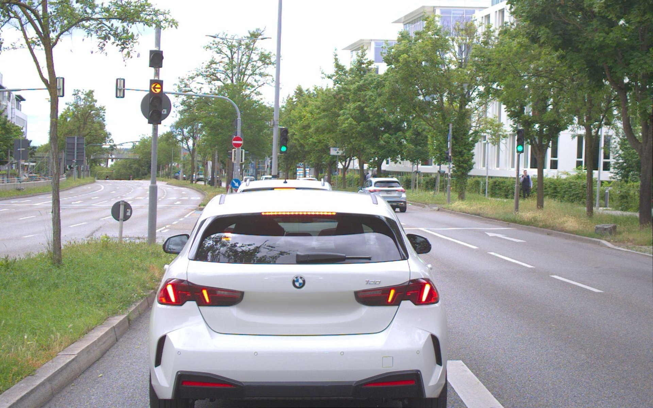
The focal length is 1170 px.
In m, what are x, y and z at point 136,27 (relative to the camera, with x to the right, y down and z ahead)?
(-2.63, -2.41, 16.35)

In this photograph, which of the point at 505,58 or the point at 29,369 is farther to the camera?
the point at 505,58

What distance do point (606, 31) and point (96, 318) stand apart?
966 inches

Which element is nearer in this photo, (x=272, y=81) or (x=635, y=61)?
(x=635, y=61)

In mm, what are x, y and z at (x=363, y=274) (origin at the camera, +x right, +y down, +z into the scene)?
(218, 414, 6494)

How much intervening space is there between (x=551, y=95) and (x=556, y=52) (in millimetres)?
3368

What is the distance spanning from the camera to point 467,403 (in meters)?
8.14

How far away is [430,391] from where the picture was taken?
6473 mm

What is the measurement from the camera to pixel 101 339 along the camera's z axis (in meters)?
10.3

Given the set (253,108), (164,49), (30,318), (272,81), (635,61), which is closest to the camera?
(30,318)

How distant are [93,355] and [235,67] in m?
67.3

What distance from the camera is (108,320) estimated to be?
1128 centimetres

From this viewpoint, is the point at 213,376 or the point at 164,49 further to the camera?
the point at 164,49

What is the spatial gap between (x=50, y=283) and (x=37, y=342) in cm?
453

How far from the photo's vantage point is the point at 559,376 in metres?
9.46

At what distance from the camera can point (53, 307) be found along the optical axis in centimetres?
1194

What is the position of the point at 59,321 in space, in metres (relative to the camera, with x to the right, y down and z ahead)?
(-2.40, 1.09, 10.56)

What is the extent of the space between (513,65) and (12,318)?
96.2 feet

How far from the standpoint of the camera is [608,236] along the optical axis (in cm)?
2944

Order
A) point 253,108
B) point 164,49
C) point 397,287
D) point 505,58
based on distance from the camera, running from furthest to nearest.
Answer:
point 253,108, point 505,58, point 164,49, point 397,287

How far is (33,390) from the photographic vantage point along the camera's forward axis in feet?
25.6

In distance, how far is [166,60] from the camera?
73.5 feet

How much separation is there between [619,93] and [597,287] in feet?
70.8
